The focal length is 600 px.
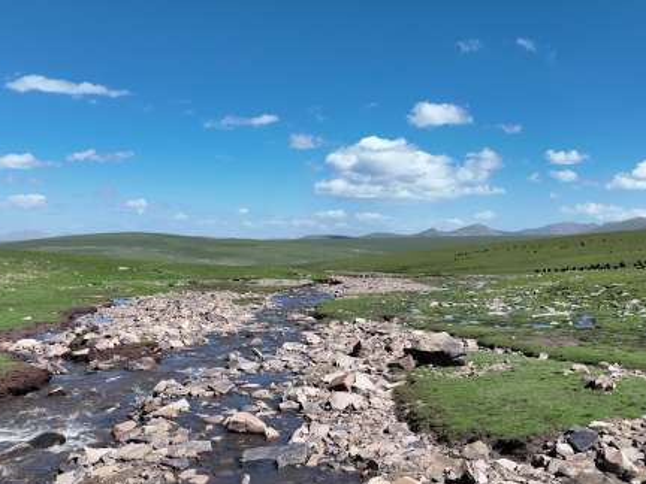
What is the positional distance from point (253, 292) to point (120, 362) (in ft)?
157

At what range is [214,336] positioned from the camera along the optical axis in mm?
39774

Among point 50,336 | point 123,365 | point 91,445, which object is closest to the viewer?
point 91,445

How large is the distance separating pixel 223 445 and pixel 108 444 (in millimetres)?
3479

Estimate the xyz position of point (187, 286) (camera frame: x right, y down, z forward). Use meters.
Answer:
(-17.62, 5.92, 81.86)

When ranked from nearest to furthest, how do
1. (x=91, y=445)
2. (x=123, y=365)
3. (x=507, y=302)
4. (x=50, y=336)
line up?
(x=91, y=445)
(x=123, y=365)
(x=50, y=336)
(x=507, y=302)

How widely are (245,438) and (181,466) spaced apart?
2.83 metres

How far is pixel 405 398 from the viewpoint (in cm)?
2222

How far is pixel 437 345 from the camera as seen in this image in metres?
27.8

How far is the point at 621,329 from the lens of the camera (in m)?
36.8

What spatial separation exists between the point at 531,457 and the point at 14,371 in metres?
22.2

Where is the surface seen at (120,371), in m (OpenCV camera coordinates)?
(-9.41, 6.11, 29.42)

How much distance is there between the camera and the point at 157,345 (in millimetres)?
35107

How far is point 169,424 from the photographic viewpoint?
19.9 meters

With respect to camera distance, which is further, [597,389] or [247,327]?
[247,327]

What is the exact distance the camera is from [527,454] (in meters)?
15.9

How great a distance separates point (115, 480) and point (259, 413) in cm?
648

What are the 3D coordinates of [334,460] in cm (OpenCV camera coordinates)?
(33, 601, 1641)

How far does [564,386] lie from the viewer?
70.7 ft

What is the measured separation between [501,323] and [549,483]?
29.0 meters

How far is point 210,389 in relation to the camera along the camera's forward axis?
24899mm

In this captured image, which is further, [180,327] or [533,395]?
[180,327]

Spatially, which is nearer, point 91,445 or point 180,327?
point 91,445
